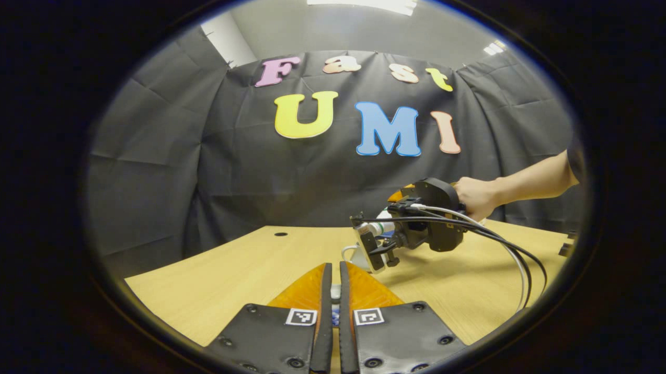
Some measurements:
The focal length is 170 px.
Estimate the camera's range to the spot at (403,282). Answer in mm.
274 millimeters
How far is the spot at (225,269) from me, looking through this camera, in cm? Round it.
32 centimeters
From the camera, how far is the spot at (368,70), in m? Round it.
0.79 meters
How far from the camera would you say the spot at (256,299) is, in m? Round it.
0.22 meters
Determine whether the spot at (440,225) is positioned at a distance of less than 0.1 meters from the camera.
No
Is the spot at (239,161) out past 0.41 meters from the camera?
Yes
